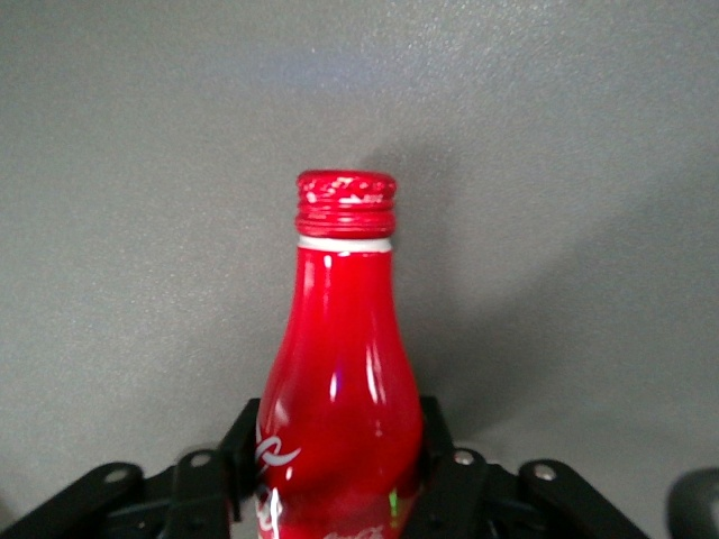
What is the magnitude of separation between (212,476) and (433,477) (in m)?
0.05

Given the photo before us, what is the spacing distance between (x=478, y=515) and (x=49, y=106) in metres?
0.19

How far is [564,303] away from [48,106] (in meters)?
0.20

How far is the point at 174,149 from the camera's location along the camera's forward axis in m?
0.15

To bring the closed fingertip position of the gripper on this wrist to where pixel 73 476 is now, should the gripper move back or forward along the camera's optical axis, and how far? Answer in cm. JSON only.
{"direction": "forward", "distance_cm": 2.6}

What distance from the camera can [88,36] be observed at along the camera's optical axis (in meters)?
0.15

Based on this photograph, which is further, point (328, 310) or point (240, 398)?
point (240, 398)

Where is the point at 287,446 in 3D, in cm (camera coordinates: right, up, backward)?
(-2.1, -4.7, -11.6)

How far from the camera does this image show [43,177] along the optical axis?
0.16 metres

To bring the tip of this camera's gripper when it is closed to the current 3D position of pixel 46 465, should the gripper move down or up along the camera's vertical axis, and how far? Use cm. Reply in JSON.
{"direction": "down", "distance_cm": 2.9}

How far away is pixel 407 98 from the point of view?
143 millimetres

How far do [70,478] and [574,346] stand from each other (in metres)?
0.21

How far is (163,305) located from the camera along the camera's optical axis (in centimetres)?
16.4

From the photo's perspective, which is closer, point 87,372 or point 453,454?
point 453,454

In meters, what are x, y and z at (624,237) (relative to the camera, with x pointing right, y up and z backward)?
(0.086, 0.011, -0.142)

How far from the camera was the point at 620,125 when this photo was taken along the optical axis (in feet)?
0.45

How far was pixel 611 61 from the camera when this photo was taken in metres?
0.14

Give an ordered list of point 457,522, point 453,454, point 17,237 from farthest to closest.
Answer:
1. point 17,237
2. point 453,454
3. point 457,522

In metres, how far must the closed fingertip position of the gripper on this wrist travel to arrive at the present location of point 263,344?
0.04

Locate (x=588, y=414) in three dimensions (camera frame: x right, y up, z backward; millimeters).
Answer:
(79, -52, -153)

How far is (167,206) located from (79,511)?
10.1cm

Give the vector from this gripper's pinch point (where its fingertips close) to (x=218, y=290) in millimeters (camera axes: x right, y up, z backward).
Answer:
(-44, 46, -6)

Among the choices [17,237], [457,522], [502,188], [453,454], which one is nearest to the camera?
[457,522]

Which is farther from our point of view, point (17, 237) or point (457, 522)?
point (17, 237)

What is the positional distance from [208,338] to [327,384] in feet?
0.23

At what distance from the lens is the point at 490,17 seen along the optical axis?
0.14m

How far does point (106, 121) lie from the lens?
0.15 metres
